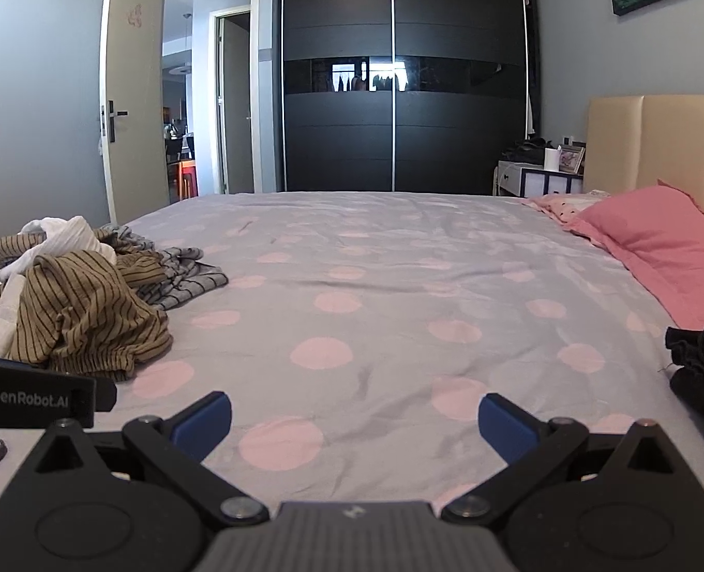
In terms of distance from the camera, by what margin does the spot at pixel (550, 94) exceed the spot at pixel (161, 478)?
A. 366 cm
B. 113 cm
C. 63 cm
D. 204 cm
D. 204 cm
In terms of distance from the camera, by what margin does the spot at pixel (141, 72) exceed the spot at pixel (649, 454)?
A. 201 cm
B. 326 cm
A. 201 cm
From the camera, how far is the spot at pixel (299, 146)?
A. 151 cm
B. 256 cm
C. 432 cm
B. 256 cm
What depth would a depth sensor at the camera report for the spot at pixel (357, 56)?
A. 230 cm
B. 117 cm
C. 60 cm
A. 230 cm
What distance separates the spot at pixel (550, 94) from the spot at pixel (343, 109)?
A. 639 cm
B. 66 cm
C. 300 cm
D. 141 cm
D. 141 cm
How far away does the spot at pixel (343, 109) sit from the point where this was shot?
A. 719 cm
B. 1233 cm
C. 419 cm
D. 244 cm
D. 244 cm
